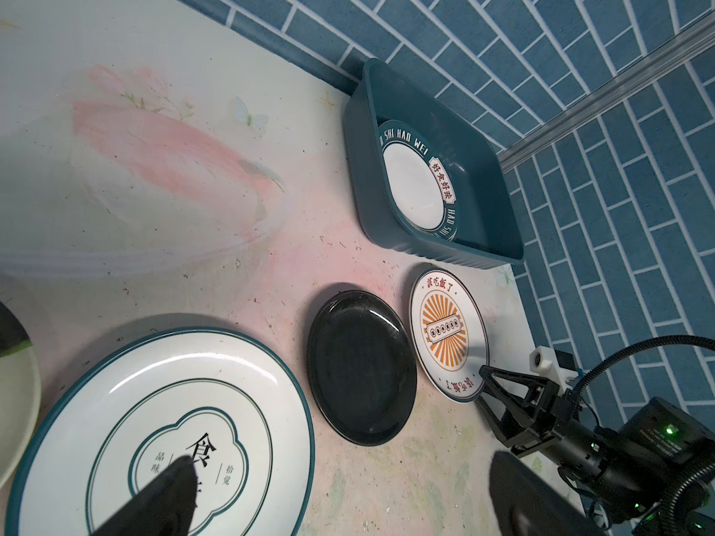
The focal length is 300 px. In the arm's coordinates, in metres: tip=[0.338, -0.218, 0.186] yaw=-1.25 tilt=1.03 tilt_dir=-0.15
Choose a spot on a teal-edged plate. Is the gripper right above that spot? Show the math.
Teal-edged plate: at (166, 431)
Spot straight below the gripper: (194, 447)
Gap right in the image ≈ -0.020 m
Gap up in the image ≈ 0.010 m
Image right, in the arm's axes = (cos(yaw), sin(yaw)) = (cos(-1.25), sin(-1.25)) = (0.315, -0.949)
Image up, in the arm's axes = (-sin(yaw), cos(yaw)) = (0.949, 0.315)
Move = gap right * image right + gap up * image up = -0.020 * (0.315, -0.949) + 0.010 * (0.949, 0.315) = (0.003, 0.022) m
New position = tip + move = (0.338, -0.218) + (0.003, 0.022) = (0.341, -0.196) m
Length of the move = sqrt(0.003^2 + 0.022^2) = 0.022 m
Lined up (within 0.02 m)? 0.022 >= 0.02, so no
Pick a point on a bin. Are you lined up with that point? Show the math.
Bin: at (358, 162)
Spot straight below the gripper: (194, 447)
Gap right in the image ≈ 0.136 m
Gap up in the image ≈ 0.307 m
Image right, in the arm's axes = (cos(yaw), sin(yaw)) = (cos(-1.25), sin(-1.25)) = (0.315, -0.949)
Image up, in the arm's axes = (-sin(yaw), cos(yaw)) = (0.949, 0.315)
Move = gap right * image right + gap up * image up = 0.136 * (0.315, -0.949) + 0.307 * (0.949, 0.315) = (0.334, -0.032) m
New position = tip + move = (0.338, -0.218) + (0.334, -0.032) = (0.672, -0.250) m
Length of the move = sqrt(0.334^2 + (-0.032)^2) = 0.336 m
Lined up (within 0.02 m)? 0.336 >= 0.02, so no
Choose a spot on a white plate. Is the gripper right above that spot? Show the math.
White plate: at (410, 186)
Spot straight below the gripper: (194, 447)
Gap right in the image ≈ 0.234 m
Gap up in the image ≈ 0.321 m
Image right, in the arm's axes = (cos(yaw), sin(yaw)) = (cos(-1.25), sin(-1.25)) = (0.315, -0.949)
Image up, in the arm's axes = (-sin(yaw), cos(yaw)) = (0.949, 0.315)
Move = gap right * image right + gap up * image up = 0.234 * (0.315, -0.949) + 0.321 * (0.949, 0.315) = (0.378, -0.121) m
New position = tip + move = (0.338, -0.218) + (0.378, -0.121) = (0.716, -0.339) m
Length of the move = sqrt(0.378^2 + (-0.121)^2) = 0.397 m
Lined up (within 0.02 m)? 0.397 >= 0.02, so no
